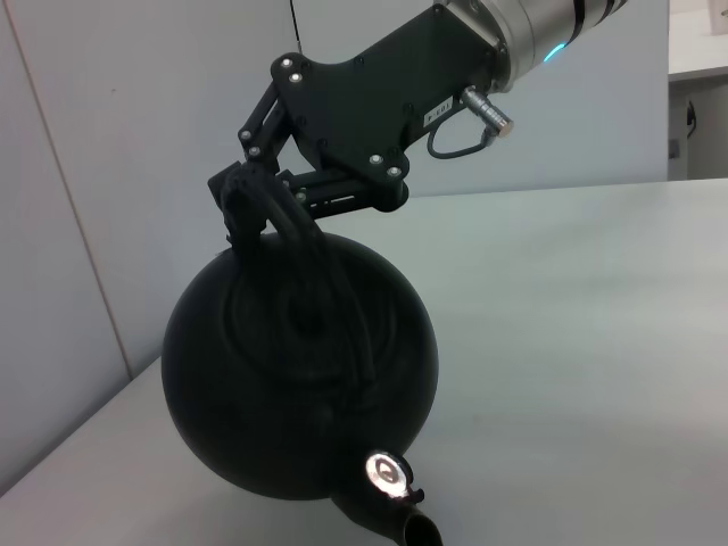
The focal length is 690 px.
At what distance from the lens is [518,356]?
48.1cm

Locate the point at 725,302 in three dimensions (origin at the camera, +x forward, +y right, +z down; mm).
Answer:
(499, 263, 19)

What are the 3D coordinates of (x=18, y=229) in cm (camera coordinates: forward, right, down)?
(46.6, -22.5, -3.1)

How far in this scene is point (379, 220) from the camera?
2.672 ft

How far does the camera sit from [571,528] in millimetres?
332

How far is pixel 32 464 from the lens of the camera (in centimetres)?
47.6

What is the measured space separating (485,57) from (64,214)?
1.087 ft

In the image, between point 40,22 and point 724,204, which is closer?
point 40,22

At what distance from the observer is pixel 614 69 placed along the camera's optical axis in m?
0.737

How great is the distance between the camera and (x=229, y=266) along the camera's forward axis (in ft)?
1.019

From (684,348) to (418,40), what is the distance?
27.9 cm

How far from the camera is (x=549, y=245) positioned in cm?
65.2

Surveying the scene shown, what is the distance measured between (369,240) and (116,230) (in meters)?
0.289

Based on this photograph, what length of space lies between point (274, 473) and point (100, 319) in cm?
29.6

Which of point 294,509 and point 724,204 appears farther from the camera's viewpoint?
point 724,204

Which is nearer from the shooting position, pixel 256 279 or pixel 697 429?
pixel 256 279

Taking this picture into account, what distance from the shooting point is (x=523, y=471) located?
0.374m

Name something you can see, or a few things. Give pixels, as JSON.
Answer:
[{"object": "handle", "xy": [298, 245]}]
